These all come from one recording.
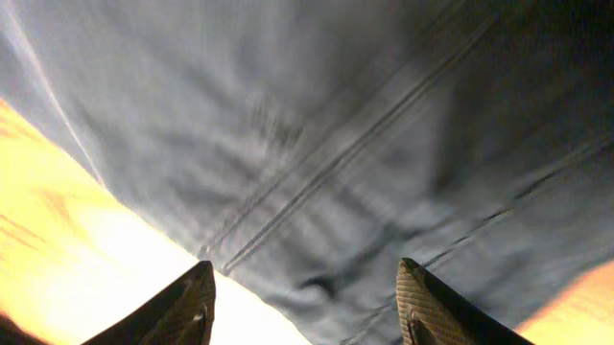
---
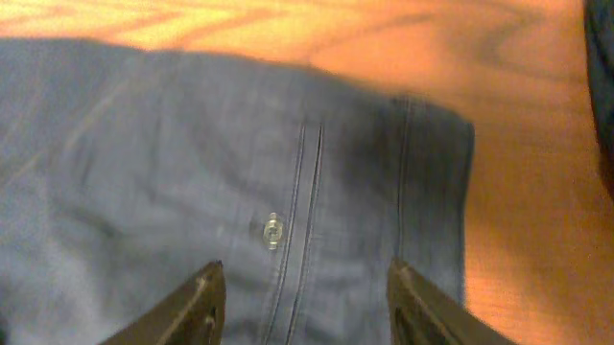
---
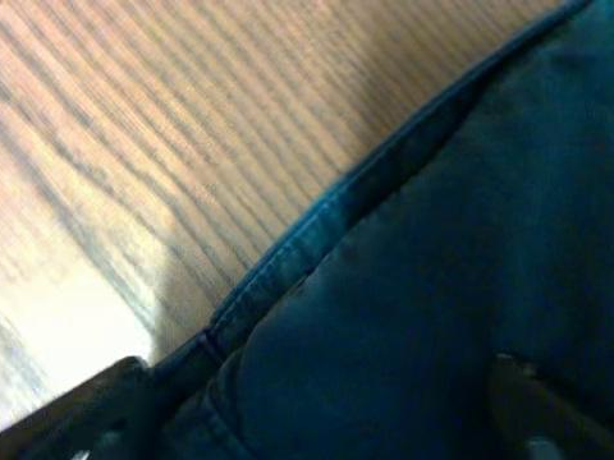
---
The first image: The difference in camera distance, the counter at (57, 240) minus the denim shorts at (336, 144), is 6.9 cm.
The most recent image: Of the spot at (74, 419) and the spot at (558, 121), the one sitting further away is the spot at (558, 121).
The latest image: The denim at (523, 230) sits 10.5 cm from the camera.
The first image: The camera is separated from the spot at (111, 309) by 21.6 cm.
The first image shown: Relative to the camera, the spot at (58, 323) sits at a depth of 24.1 cm.
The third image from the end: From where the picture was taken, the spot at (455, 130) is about 11.6 cm away.
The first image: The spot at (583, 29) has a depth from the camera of 9.6 cm.
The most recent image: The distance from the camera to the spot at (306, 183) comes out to 12.2 cm.
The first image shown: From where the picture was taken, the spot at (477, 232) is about 13.0 cm away.
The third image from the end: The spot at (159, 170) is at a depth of 15.7 cm.
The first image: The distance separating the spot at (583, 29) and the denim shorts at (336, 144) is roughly 8.8 cm.
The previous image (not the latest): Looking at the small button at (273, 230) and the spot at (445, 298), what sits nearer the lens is the spot at (445, 298).
